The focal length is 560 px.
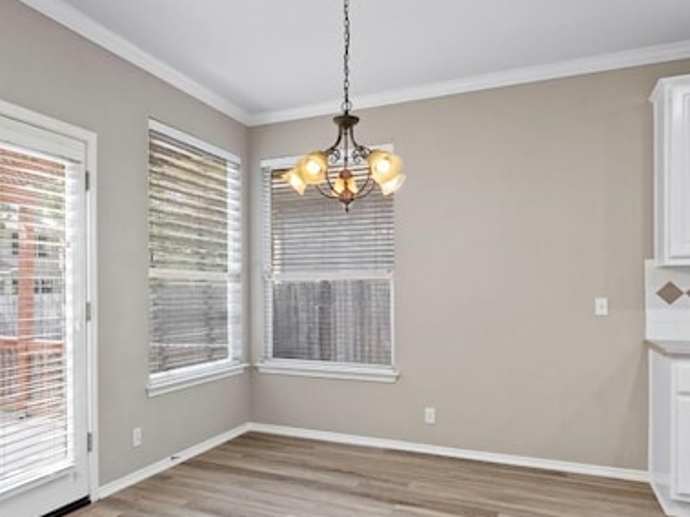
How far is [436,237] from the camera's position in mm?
4468

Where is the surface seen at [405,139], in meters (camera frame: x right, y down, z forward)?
(0.46, -0.93, 4.58)

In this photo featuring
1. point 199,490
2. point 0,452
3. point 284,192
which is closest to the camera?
point 0,452

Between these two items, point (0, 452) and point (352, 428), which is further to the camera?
point (352, 428)

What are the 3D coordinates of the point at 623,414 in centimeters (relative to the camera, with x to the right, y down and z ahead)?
(188, 107, 393)

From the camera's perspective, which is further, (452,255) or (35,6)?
(452,255)

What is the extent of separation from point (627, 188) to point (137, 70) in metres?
3.38

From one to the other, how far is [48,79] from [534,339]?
3565mm

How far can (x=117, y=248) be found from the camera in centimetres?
343

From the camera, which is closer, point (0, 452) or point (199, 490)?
point (0, 452)

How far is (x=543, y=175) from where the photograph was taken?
13.9 ft

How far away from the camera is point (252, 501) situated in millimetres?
3271

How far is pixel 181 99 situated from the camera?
4.15 metres

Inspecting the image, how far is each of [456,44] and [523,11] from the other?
1.61ft

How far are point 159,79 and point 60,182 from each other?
1.24 meters

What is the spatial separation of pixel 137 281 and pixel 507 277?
2646mm

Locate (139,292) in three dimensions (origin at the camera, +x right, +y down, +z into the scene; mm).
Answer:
(-1381, 228, 3611)

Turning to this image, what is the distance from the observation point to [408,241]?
4.54 meters

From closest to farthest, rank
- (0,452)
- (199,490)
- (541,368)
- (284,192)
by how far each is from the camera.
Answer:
(0,452) < (199,490) < (541,368) < (284,192)

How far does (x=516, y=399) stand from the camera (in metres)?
4.16

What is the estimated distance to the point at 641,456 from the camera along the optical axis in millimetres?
3870

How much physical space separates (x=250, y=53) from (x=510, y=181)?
2067 mm

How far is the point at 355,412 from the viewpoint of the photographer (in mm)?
4589
